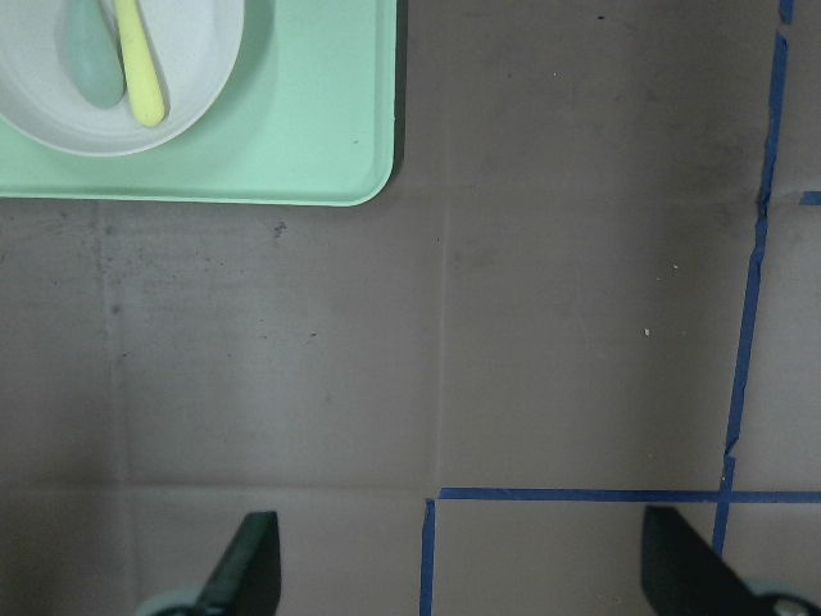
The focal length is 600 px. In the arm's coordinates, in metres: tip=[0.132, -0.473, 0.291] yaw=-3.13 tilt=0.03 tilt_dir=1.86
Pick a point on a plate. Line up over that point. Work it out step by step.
Plate: pixel (195, 35)
Going straight down, the gripper lands at: (429, 336)
Offset right in the image ≈ -0.155 m
Offset up in the image ≈ 0.215 m
Image right, in the arm's axes = (cos(yaw), sin(yaw)) = (cos(-3.13), sin(-3.13)) = (-1.000, -0.012)
Image up, in the arm's axes = (-sin(yaw), cos(yaw)) = (0.012, -1.000)
Move = offset right × image right + offset up × image up = -0.155 × (-1.000, -0.012) + 0.215 × (0.012, -1.000) = (0.158, -0.213) m
Target = tip + move = (0.132, -0.473) + (0.158, -0.213) = (0.290, -0.686) m
Distance to move = √(0.158² + (-0.213)²) = 0.265 m
Already lined up (within 0.02 m)? 0.265 ≥ 0.02, so no
